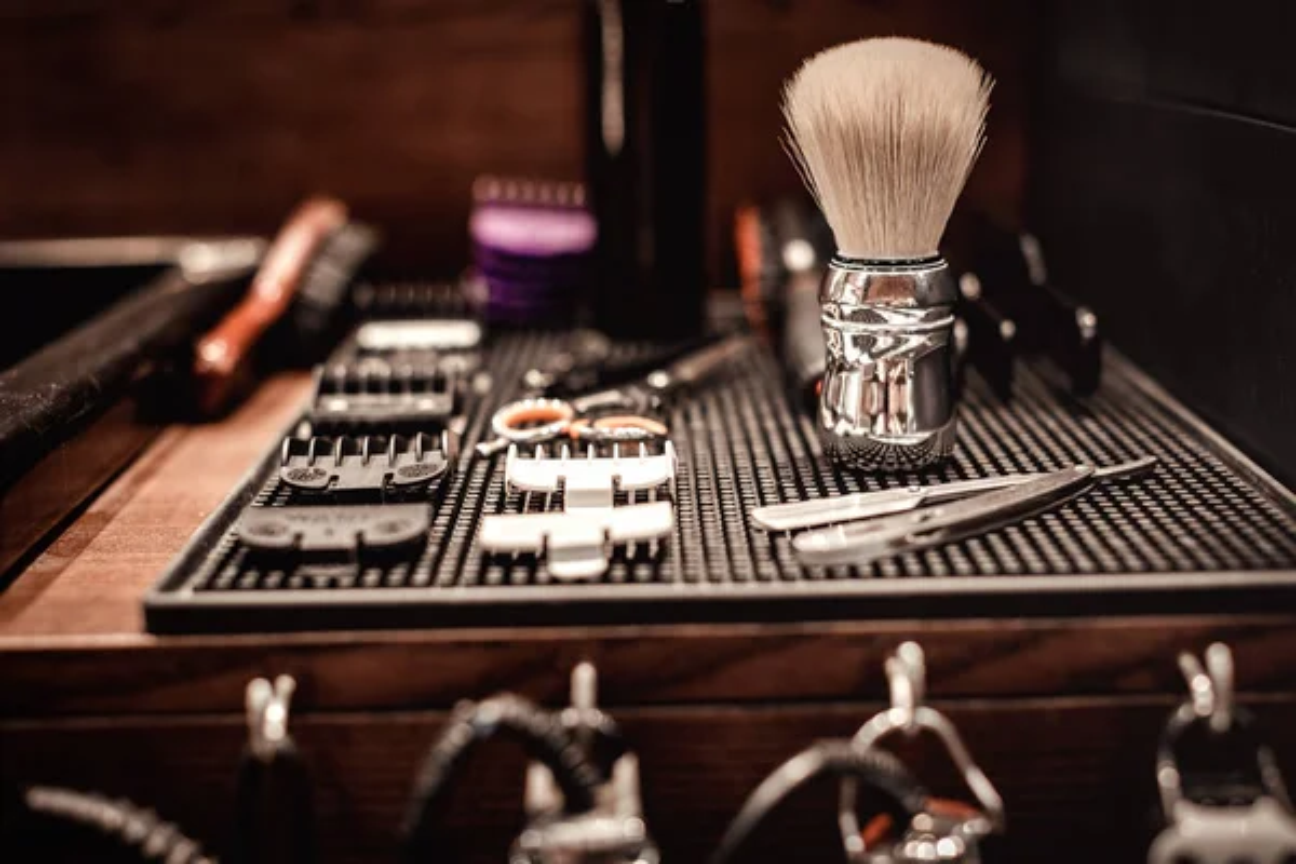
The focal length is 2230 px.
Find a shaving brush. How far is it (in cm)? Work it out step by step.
Position in the image: (888, 238)
Edges: (888, 39), (888, 467)
Span in pixels = 467 - 39 = 428 px
True span ~ 11.3 cm
Distance = focal length * true span / span in pixels = 2230 * 11.3 / 428 = 58.9 cm
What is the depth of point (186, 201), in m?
0.881
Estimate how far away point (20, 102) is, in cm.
86.5
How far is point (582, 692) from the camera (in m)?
0.520
